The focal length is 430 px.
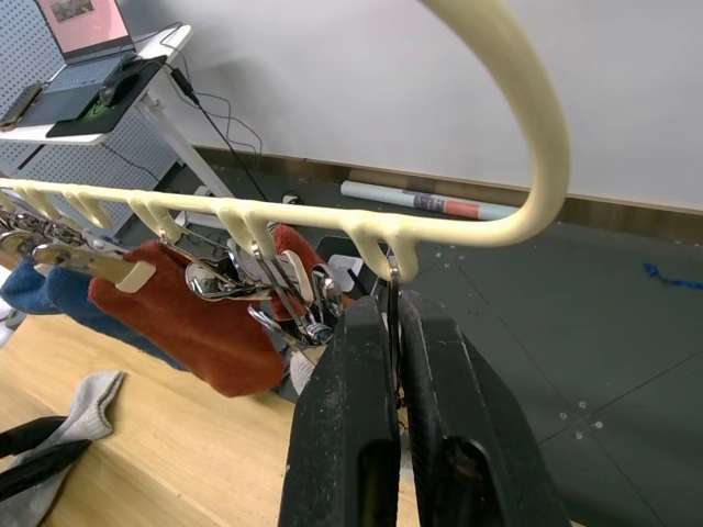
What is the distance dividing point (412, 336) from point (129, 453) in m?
0.419

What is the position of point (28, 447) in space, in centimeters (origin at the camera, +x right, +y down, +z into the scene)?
(-31.1, 17.8, 40.4)

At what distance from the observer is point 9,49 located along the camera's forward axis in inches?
49.24

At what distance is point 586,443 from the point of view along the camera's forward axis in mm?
849

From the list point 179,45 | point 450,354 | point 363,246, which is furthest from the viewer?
point 179,45

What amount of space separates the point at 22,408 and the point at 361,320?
567 millimetres

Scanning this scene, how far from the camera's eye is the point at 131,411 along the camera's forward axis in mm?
420

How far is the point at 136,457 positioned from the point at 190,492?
0.075 m

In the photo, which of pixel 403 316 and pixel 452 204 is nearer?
pixel 403 316

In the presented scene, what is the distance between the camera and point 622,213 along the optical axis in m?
1.019

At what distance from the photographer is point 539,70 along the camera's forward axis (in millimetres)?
62

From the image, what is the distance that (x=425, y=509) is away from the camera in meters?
0.064

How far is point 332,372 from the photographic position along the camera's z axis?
7.0cm

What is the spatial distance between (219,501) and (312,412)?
33.9cm

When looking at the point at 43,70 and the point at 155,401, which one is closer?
the point at 155,401

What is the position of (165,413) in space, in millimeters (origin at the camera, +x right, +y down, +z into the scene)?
(-178, 144, 403)

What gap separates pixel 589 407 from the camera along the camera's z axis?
876 mm

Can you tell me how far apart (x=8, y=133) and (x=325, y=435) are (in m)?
1.433

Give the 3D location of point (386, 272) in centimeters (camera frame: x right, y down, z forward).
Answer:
(0.8, 0.3, 10.0)

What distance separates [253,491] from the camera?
33.4cm

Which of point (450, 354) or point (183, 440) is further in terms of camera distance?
point (183, 440)

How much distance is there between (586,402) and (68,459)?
0.905 metres

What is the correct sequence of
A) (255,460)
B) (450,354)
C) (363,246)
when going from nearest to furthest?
(450,354)
(363,246)
(255,460)
